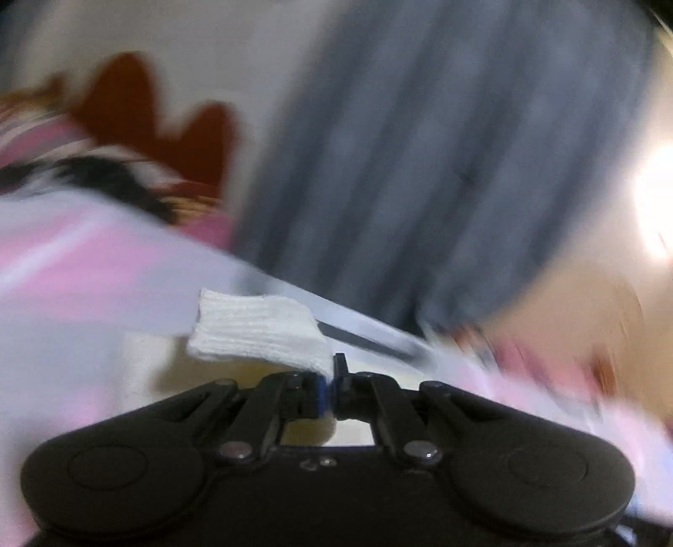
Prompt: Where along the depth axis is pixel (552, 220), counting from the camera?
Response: 42.6 inches

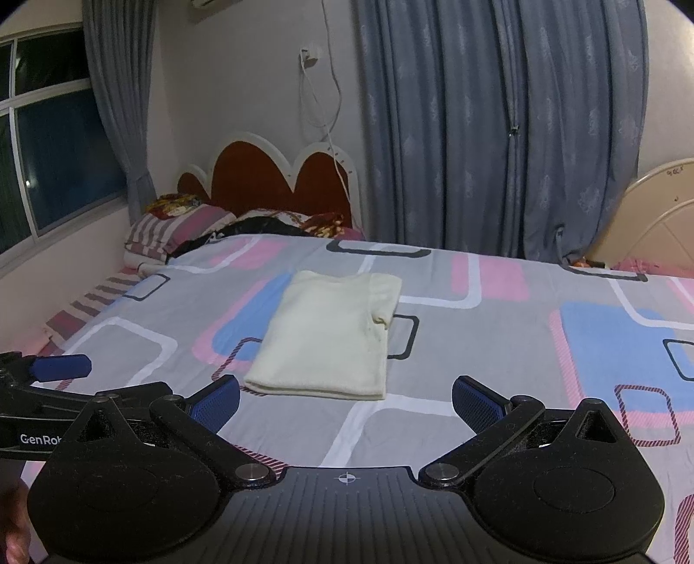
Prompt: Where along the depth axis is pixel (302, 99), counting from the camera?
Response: 58.6 inches

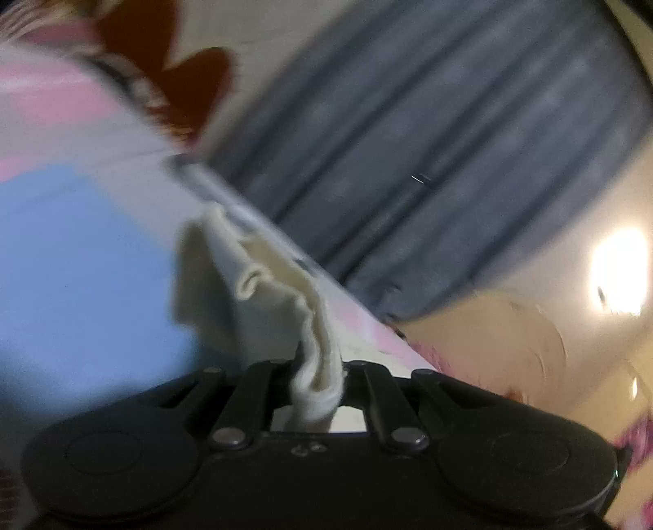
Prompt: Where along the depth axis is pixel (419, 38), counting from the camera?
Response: 34.1 inches

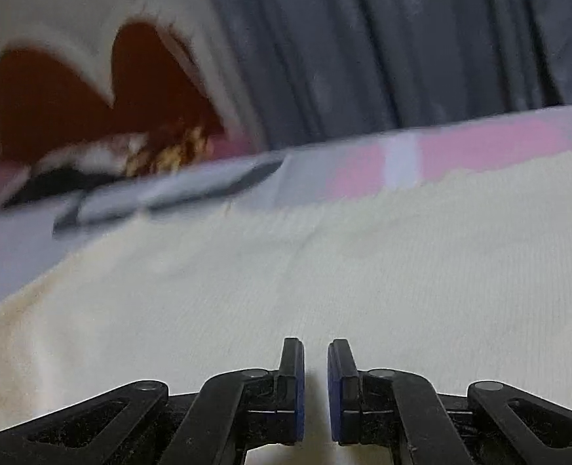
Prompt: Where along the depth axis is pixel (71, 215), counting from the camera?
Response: 18.3 inches

